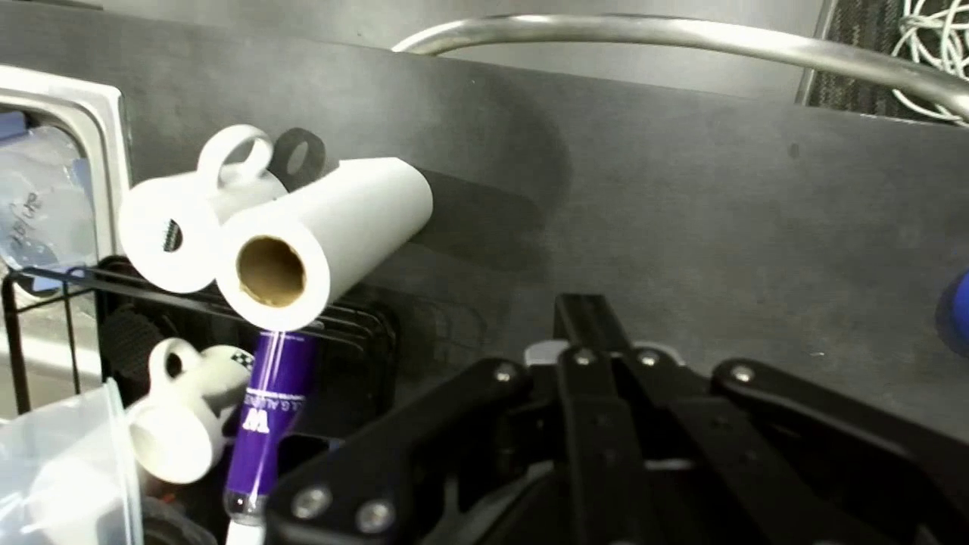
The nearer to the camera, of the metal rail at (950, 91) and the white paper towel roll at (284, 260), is the white paper towel roll.
